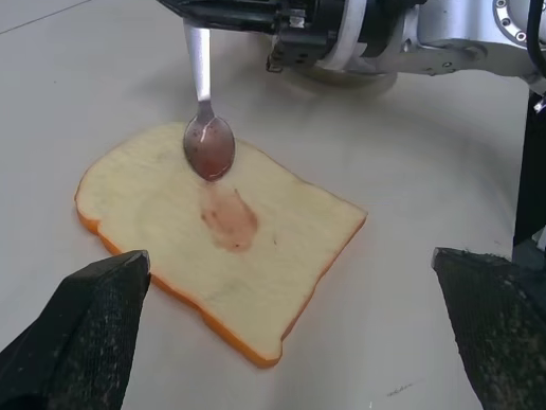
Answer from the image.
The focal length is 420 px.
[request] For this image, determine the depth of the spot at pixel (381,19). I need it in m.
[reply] 0.237 m
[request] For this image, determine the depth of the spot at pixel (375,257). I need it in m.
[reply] 0.237 m
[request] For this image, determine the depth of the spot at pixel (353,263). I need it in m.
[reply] 0.232 m
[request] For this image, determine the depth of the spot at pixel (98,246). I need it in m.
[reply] 0.202 m
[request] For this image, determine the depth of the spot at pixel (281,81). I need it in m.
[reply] 0.346 m
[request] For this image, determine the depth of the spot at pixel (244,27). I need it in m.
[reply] 0.239 m
